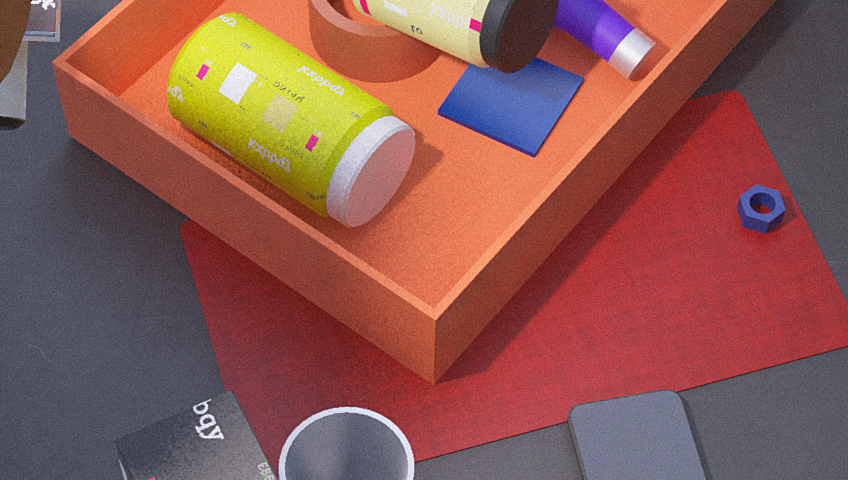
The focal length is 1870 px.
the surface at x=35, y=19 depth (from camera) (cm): 91.6
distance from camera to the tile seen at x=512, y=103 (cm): 122.6
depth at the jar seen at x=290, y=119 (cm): 112.9
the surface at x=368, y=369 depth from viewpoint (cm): 112.2
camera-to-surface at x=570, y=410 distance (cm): 110.1
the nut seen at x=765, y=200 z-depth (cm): 118.8
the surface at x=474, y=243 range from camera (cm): 117.0
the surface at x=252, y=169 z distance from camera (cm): 116.6
